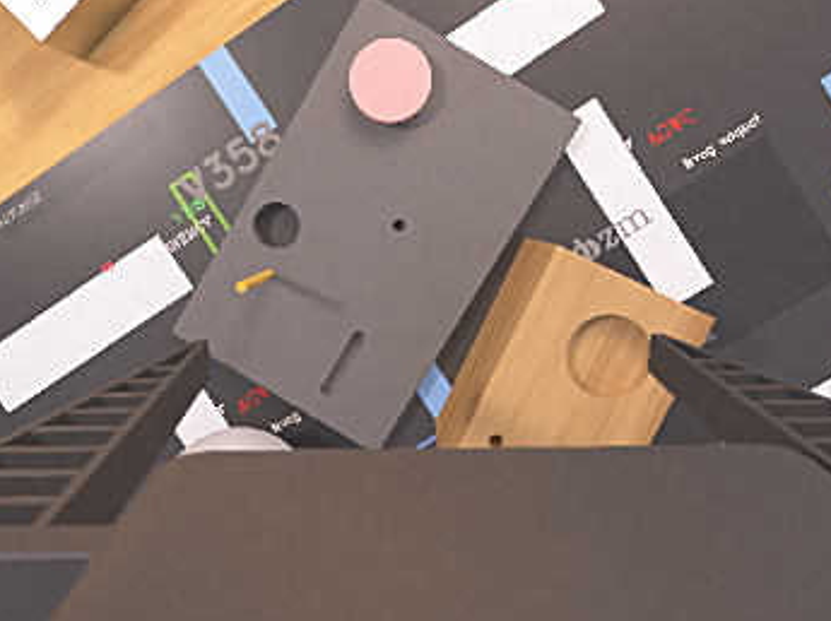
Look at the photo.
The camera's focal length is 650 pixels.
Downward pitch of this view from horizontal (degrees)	81°
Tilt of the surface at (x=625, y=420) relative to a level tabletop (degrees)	0°
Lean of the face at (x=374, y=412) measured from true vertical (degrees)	90°
